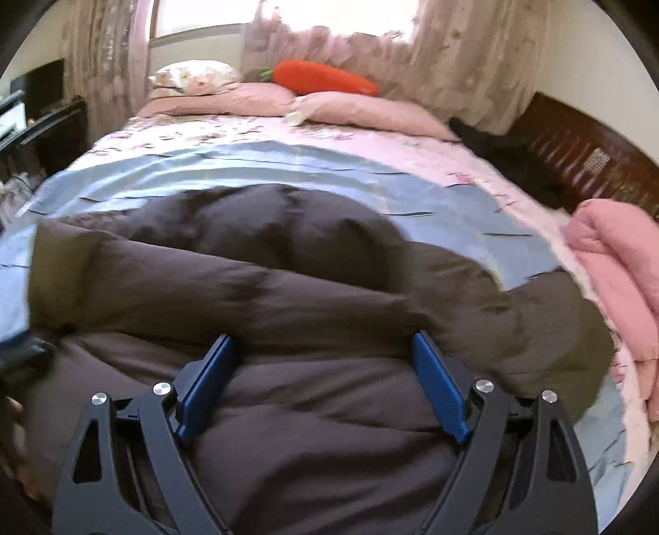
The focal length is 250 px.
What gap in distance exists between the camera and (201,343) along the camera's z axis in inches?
4.26

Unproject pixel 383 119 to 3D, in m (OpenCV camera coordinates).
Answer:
(0.206, -0.538, 0.785)

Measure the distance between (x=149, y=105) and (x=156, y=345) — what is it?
113.3 centimetres

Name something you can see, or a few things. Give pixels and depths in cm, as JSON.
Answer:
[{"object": "coat", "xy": [288, 288], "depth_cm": 11.5}]

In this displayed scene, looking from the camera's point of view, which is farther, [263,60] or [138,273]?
[263,60]

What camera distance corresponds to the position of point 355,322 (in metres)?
0.110

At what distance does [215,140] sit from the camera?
0.522 meters

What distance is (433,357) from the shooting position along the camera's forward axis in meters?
0.091

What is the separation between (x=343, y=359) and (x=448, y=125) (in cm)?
125.8

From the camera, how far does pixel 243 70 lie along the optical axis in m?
0.893

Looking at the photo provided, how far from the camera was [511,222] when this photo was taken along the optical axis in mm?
461

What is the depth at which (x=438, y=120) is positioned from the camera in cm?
92.7

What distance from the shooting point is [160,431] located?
0.048m

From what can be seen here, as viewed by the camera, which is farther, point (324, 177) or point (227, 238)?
point (324, 177)

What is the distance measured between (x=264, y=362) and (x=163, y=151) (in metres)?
0.566

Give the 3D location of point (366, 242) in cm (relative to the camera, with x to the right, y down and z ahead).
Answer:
(2.5, -1.7, 15.7)

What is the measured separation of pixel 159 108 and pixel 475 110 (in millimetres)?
1538

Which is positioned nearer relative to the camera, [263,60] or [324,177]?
[324,177]
